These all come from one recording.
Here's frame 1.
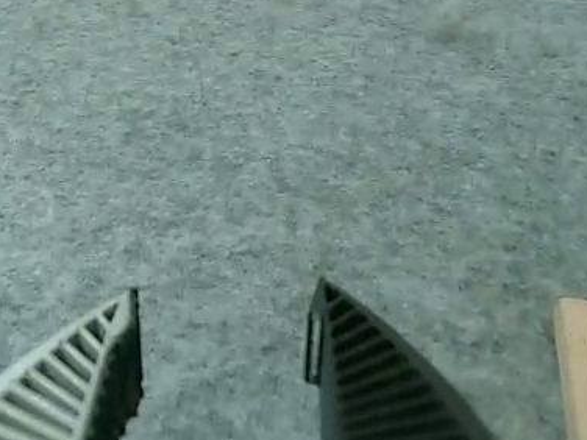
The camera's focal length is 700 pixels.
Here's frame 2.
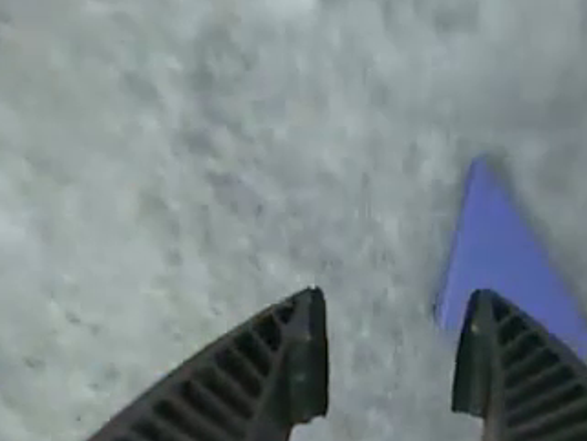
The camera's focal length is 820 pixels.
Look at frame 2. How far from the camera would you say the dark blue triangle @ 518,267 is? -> Roughly 21.5 centimetres from the viewpoint.
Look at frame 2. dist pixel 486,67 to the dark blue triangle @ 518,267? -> Around 5.5 centimetres, point to point.
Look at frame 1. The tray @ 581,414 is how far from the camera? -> Somewhere near 22.0 centimetres.
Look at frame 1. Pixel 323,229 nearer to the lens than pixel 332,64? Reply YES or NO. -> YES
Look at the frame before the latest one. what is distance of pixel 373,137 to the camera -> 31.9 centimetres, roughly.
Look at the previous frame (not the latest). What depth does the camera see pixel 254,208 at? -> Approximately 28.4 centimetres.
